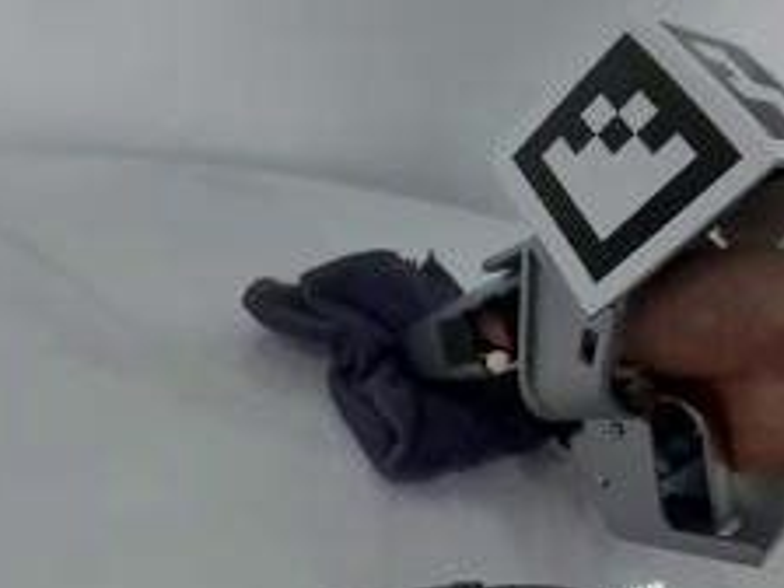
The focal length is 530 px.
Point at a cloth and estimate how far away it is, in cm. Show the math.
Position in the image: (383, 372)
Endpoints: (325, 263), (487, 465)
Apparent span = sqrt((487 - 325)^2 + (465 - 263)^2) = 259 px
True span ≈ 12.3 cm
Distance = focal length * true span / apparent span = 530 * 12.3 / 259 = 25.2 cm
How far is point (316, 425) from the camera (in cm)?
23.3
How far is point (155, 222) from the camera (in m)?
0.320
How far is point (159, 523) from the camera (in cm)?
16.9
